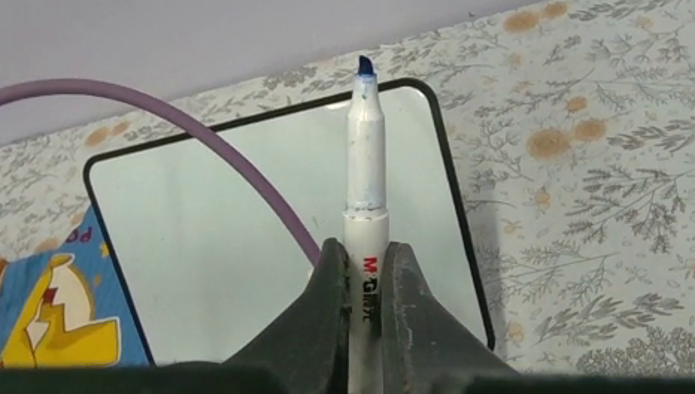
> I want the one farther from the camera, the marker near (366, 149) or pixel (164, 267).
A. the marker near (366, 149)
B. pixel (164, 267)
B. pixel (164, 267)
> Order pixel (455, 105) and pixel (651, 170) by distance to the camera: which is closest?
A. pixel (455, 105)
B. pixel (651, 170)
B. pixel (651, 170)
> Pixel (375, 160) vs pixel (304, 326), which is nearer the lens?
A. pixel (304, 326)
B. pixel (375, 160)
A. pixel (304, 326)
> What's the camera depth reading for pixel (93, 194)?
A. 53.0 centimeters
B. 33.5 centimeters
C. 21.2 centimeters
A. 53.0 centimeters
> Give the depth of pixel (145, 239) relative to the camera.
A. 25.0 centimeters
B. 108.3 centimeters
C. 12.0 centimeters
D. 52.0 centimeters
D. 52.0 centimeters
> How far from the marker near (366, 149) is pixel (164, 267)?
A. 14.2 centimeters
B. 29.5 centimeters
C. 20.5 centimeters
D. 42.4 centimeters
D. 42.4 centimeters
